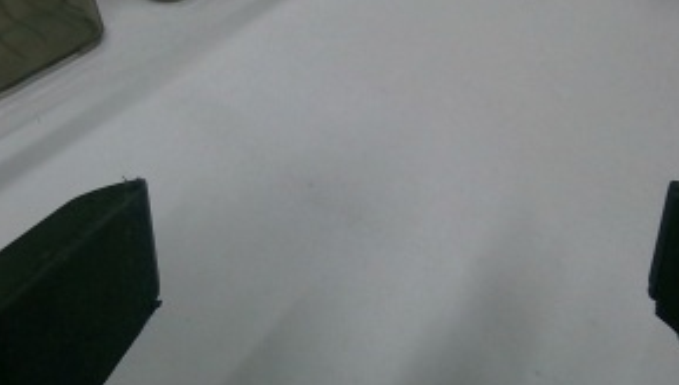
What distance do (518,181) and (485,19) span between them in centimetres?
8.9

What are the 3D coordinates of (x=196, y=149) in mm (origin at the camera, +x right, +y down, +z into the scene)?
(-45, -14, 162)

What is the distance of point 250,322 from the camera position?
13.2 centimetres

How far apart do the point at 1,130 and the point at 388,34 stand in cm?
14.1

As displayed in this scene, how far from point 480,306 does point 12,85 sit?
0.162 meters

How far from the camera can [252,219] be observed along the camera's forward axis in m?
0.149

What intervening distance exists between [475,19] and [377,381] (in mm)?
161

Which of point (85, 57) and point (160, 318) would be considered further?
point (85, 57)

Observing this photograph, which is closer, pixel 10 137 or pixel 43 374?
pixel 43 374

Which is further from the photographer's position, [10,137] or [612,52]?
[612,52]

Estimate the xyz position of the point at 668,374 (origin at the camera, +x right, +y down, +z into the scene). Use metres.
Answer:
(0.088, 0.048, 0.135)

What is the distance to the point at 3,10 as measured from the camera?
0.149 m

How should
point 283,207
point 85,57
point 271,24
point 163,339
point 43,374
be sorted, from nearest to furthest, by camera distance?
point 43,374 → point 163,339 → point 283,207 → point 85,57 → point 271,24

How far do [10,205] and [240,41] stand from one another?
0.314 feet

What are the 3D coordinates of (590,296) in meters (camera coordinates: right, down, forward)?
(0.072, 0.030, 0.146)

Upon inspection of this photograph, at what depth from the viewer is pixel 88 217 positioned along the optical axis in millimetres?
74

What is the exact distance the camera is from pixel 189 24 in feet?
0.644

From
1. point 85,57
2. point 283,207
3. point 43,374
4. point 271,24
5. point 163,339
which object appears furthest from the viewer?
point 271,24

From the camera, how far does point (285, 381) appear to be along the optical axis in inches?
4.90

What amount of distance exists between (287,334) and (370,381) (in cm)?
2.3

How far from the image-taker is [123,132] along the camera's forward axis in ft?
0.534

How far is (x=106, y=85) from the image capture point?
6.85 inches

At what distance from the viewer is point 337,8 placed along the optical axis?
21.3 cm
